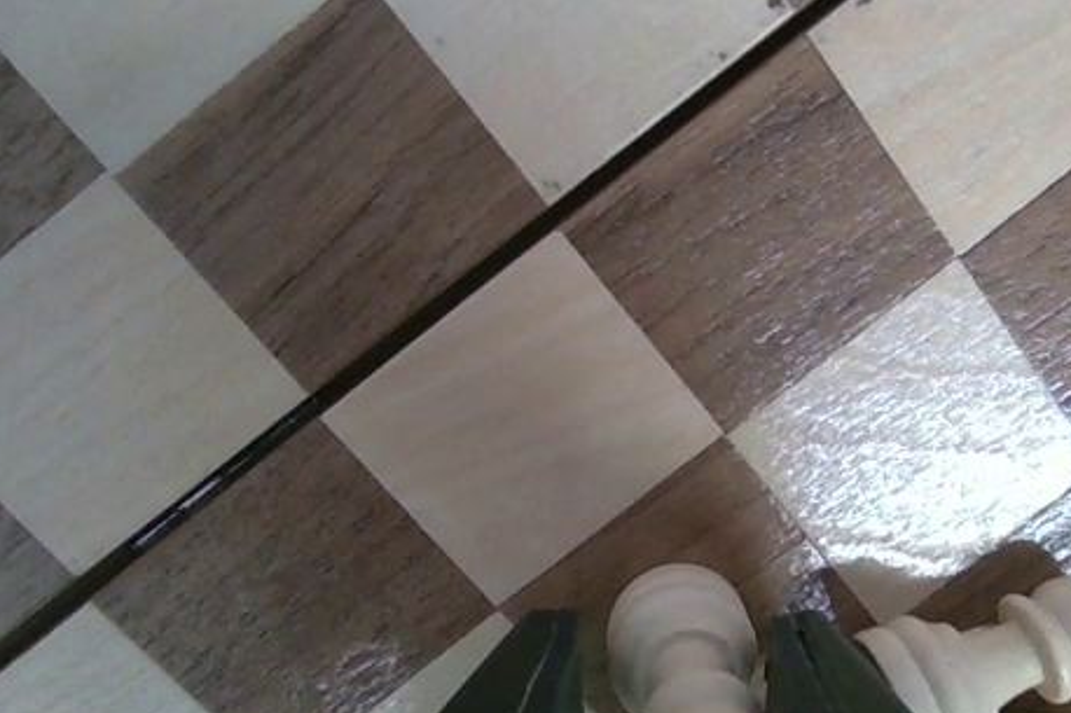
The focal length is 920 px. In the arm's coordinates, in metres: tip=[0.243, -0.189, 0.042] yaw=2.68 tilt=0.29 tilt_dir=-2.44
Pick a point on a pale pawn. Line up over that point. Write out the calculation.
Pale pawn: at (679, 622)
Going straight down, the gripper lands at: (676, 669)
Offset right in the image: about 0.000 m
Offset up in the image: about 0.006 m
Image right, in the arm's axes = (cos(yaw), sin(yaw)) = (cos(2.68), sin(2.68)) = (-0.895, 0.445)
Image up, in the arm's axes = (-sin(yaw), cos(yaw)) = (-0.445, -0.895)
Move = offset right * image right + offset up * image up = 0.000 * (-0.895, 0.445) + 0.006 * (-0.445, -0.895) = (-0.003, -0.005) m
Target = tip + move = (0.243, -0.189) + (-0.003, -0.005) = (0.240, -0.194) m
Length of the move = sqrt((-0.003)^2 + (-0.005)^2) = 0.006 m
Lined up before the move (within 0.02 m)? 0.006 < 0.02, so yes
